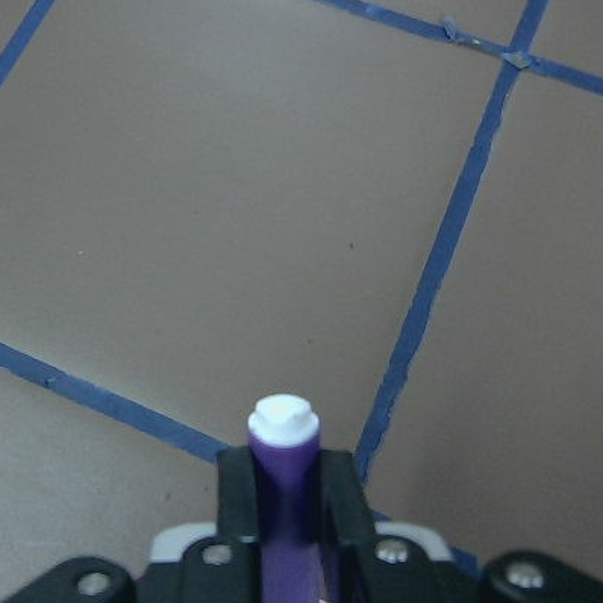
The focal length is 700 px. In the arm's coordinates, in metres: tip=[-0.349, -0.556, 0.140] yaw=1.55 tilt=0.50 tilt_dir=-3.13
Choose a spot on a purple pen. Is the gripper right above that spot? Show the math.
Purple pen: at (284, 424)
Where the gripper would land: (271, 510)
Offset right in the image: about 0.000 m
Offset up in the image: about 0.013 m
Image right, in the arm's axes = (cos(yaw), sin(yaw)) = (cos(1.55), sin(1.55)) = (0.021, 1.000)
Image up, in the arm's axes = (-sin(yaw), cos(yaw)) = (-1.000, 0.021)
Move = offset right * image right + offset up * image up = 0.000 * (0.021, 1.000) + 0.013 * (-1.000, 0.021) = (-0.013, 0.000) m
Goal = tip + move = (-0.349, -0.556) + (-0.013, 0.000) = (-0.362, -0.556) m
Distance to move = sqrt((-0.013)^2 + 0.000^2) = 0.013 m
Lined up (within 0.02 m)? 0.013 < 0.02, so yes
